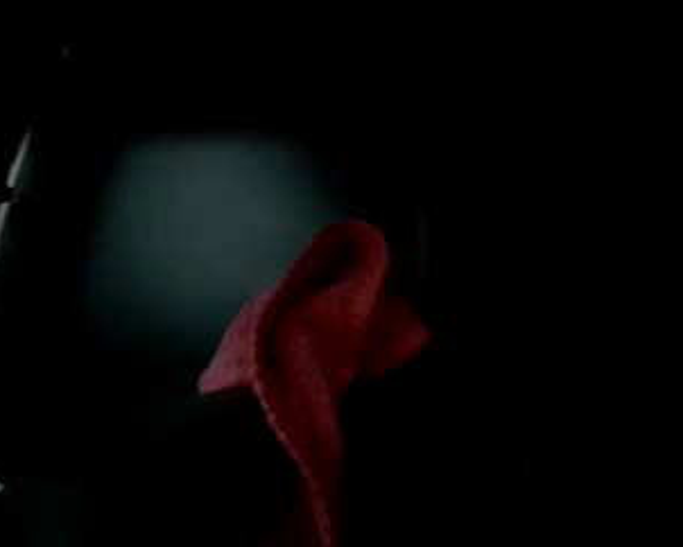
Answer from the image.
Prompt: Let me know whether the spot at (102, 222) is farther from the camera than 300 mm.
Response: no

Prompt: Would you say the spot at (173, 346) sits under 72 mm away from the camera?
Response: no

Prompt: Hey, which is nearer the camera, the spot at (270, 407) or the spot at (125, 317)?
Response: The spot at (270, 407) sits closer.

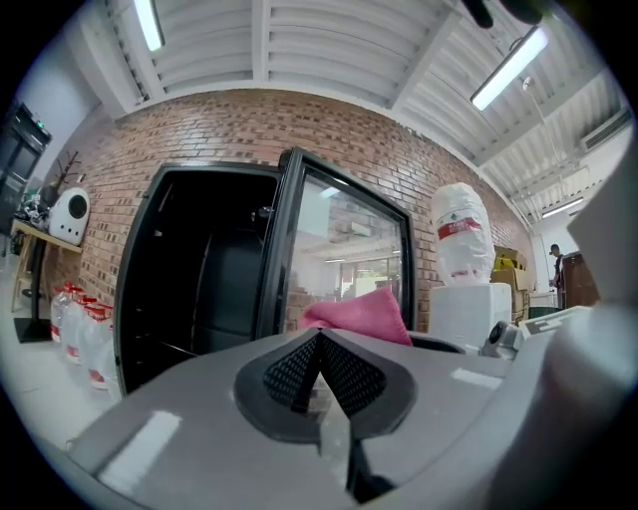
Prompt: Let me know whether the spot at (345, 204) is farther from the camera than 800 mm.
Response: no

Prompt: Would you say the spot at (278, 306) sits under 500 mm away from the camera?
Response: yes

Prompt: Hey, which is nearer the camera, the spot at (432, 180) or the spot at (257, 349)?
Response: The spot at (257, 349) sits closer.

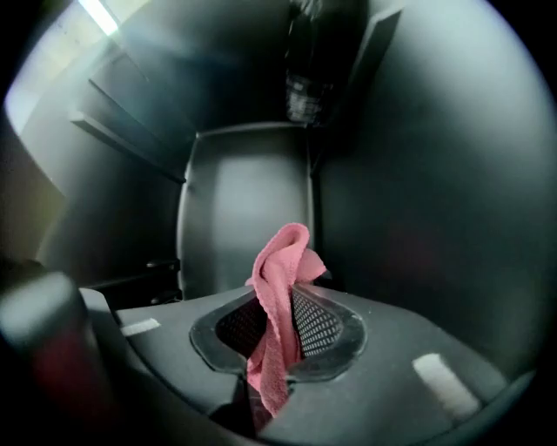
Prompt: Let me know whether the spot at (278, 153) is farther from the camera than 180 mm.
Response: yes

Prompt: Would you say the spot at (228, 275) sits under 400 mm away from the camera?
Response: yes

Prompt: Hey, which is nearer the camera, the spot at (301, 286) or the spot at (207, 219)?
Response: The spot at (301, 286) sits closer.

